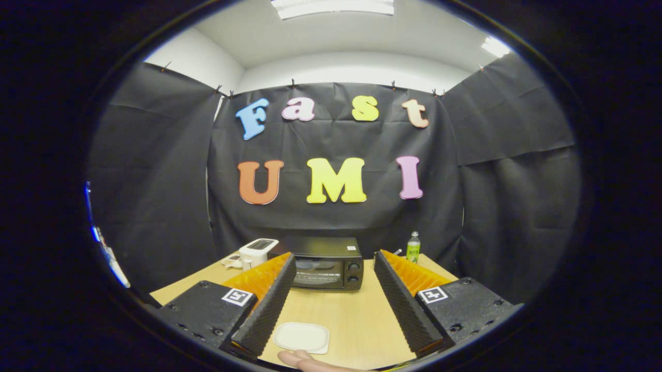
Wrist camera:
The camera sees the black toaster oven at (323, 263) at a depth of 506 mm.
The picture puts point (400, 114) at a depth of 1089 mm.
The range from the camera to the white appliance at (258, 250) is 593 mm.
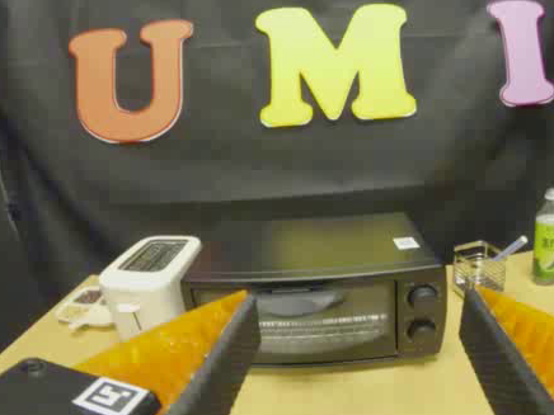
The camera sees point (103, 51) at a depth of 890 mm.
The picture puts the toaster oven at (318, 291) at a depth of 490 mm.
The range from the camera to point (478, 208) is 897 mm.
